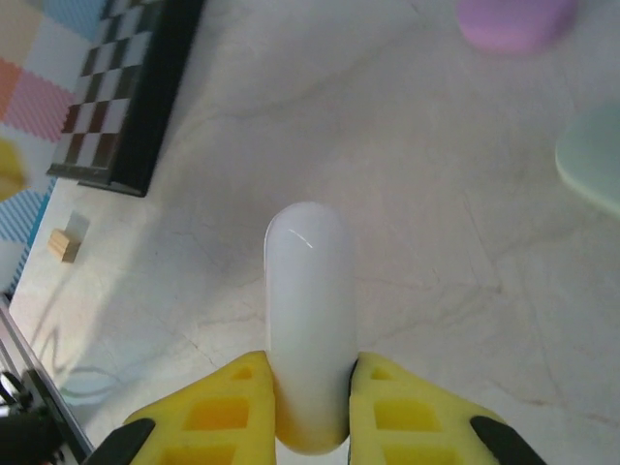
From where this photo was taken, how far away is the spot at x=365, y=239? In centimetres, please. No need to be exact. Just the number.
25
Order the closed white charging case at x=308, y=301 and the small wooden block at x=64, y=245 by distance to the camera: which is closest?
closed white charging case
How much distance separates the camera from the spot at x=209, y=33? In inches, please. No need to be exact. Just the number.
16
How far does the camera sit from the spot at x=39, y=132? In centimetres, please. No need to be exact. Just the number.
60
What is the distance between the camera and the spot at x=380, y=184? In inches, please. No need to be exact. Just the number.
10
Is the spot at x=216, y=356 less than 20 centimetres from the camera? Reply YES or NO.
NO
